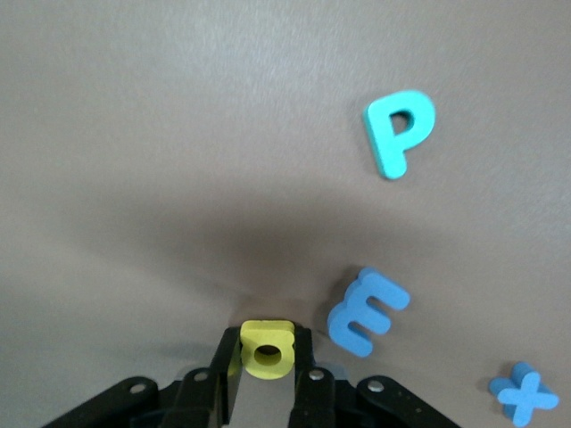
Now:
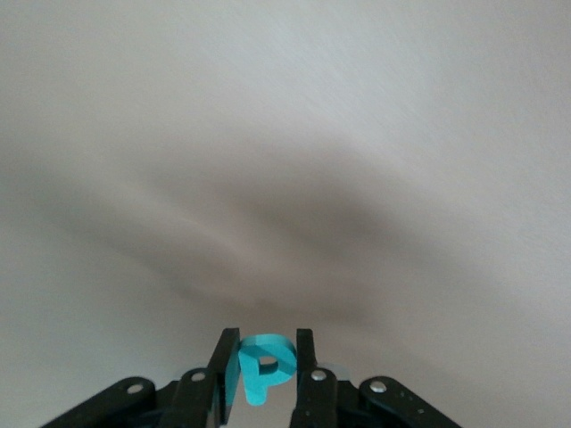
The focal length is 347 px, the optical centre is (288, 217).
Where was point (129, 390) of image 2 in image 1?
on the gripper
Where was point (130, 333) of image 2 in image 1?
[39, 171]
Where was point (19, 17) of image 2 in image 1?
out of view
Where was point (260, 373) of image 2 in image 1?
moved
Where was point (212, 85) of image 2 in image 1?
out of view
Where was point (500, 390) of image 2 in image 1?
out of view
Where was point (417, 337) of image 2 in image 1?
[501, 87]
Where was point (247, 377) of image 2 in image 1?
moved
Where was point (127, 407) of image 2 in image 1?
on the gripper
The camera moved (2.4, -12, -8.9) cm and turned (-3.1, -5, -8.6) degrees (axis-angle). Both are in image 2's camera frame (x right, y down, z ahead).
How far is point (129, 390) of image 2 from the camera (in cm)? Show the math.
Match in image 1: it moves with the camera, so can't triangulate
Depth by eye ≈ 10.7 cm
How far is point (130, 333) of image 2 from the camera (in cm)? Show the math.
Match in image 1: (39, 171)
Lens distortion: small
Corrected for the turn = (39, 171) rotated by (3.1, 5, 8.6) degrees = (90, 122)
Parallax in y = 122 − 333 = -211 px
Pixels from centre = 122 − 217 = -95 px
Depth = (focal length × move down − pixels from centre × move ahead) / parallax = (347 × (-12) − (-95) × (-8.9)) / (-211) = (-4164 − 845.5) / (-211) = -5009.5 / (-211) = 23.7 cm
